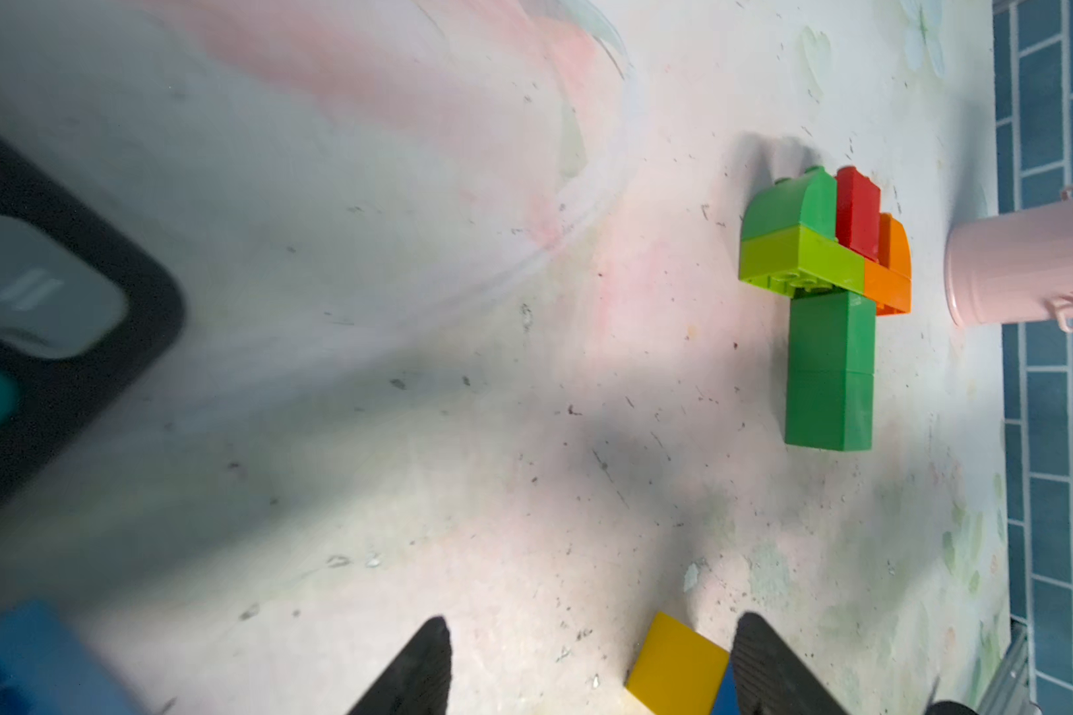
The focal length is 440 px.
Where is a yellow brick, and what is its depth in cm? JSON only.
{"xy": [680, 667], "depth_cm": 17.0}
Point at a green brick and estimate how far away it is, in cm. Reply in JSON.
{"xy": [833, 321], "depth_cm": 23.1}
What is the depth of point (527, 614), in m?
0.156
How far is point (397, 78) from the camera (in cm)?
13.0
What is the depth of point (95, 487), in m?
0.095
